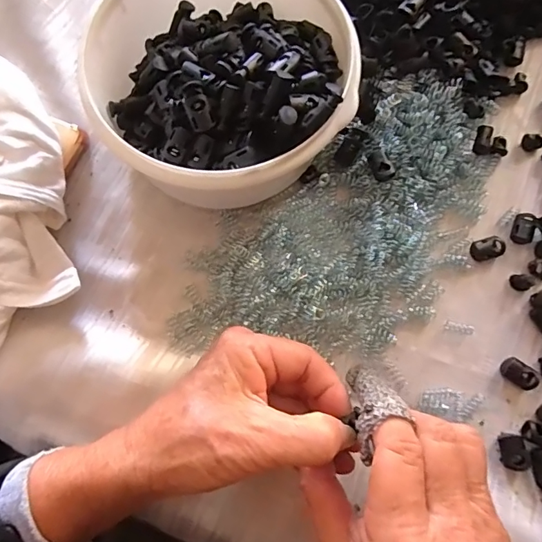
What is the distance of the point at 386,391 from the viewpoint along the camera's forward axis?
0.224m

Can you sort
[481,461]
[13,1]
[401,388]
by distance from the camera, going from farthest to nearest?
[13,1] → [401,388] → [481,461]

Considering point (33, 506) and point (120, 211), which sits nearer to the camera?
point (33, 506)

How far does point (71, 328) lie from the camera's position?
0.901ft

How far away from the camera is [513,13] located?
0.334 meters

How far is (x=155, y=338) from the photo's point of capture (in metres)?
0.281

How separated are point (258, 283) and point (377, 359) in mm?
89

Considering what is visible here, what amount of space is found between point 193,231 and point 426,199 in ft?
0.531

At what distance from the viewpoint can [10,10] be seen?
0.316 metres

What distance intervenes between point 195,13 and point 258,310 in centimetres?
20.7

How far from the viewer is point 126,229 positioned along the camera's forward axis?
296 mm

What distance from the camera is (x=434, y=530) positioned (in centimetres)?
18.8

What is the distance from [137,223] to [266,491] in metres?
0.187

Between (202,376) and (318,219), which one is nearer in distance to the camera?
(202,376)

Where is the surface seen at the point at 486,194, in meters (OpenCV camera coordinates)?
(0.149, -0.053, 0.313)

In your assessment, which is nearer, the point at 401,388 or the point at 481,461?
the point at 481,461

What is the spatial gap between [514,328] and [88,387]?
10.73 inches

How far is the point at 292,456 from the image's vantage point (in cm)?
19.8

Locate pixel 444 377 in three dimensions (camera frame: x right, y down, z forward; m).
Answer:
(0.109, 0.067, 0.289)

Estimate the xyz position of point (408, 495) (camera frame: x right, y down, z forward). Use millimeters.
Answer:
(56, 92, 189)

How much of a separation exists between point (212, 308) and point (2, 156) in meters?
0.161

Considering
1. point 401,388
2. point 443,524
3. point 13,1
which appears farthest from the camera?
point 13,1

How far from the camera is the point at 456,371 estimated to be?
0.290 m
